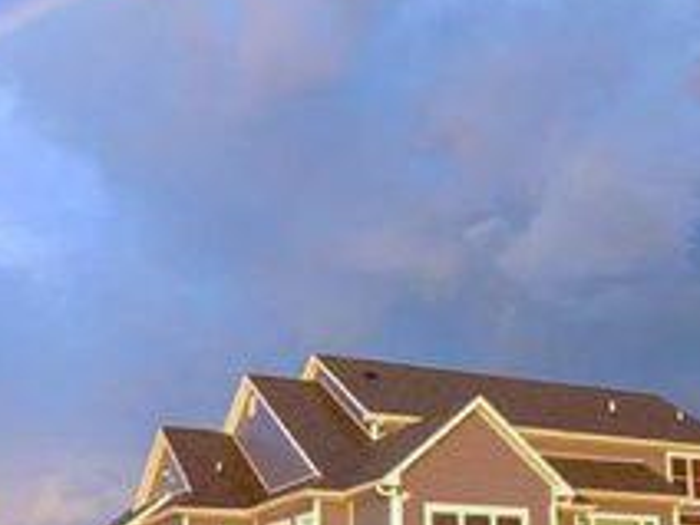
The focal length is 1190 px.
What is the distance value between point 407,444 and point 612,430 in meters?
10.1

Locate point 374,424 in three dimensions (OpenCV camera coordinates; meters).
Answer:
(0.70, 4.55, 32.77)

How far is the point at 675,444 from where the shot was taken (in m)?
36.7

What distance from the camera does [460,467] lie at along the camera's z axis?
27912 mm

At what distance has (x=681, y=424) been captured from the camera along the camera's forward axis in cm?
3844

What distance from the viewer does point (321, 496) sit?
28663 mm

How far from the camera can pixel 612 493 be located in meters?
31.0

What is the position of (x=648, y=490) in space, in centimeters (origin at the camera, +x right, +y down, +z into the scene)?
(825, 632, 3203)

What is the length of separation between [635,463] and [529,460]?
7.97 m

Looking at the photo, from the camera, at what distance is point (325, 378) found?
35380mm

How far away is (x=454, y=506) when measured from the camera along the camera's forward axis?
27.6 metres

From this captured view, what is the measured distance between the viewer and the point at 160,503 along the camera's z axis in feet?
112

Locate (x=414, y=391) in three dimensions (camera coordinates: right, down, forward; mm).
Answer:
(1911, 3857, 34799)

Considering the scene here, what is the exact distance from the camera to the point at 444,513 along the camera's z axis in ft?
90.1
